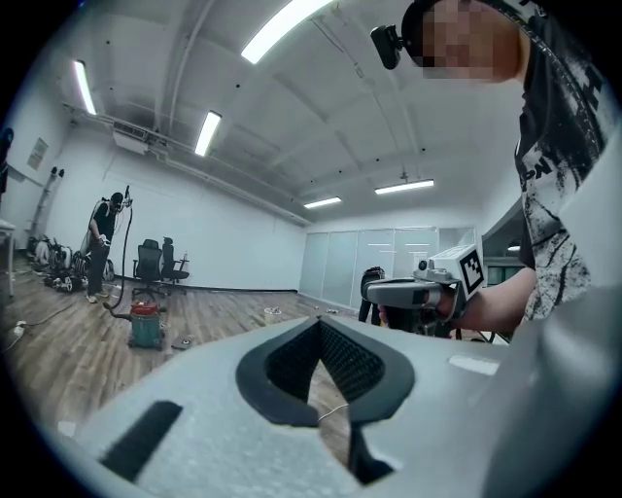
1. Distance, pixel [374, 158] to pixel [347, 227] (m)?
about 2.315 m
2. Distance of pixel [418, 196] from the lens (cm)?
about 353.4 cm
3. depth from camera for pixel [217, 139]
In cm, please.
about 281.6 cm
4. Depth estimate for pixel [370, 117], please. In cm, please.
about 219.6 cm
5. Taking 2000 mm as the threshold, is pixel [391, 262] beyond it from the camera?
yes
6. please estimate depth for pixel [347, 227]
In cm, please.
about 485.8 cm
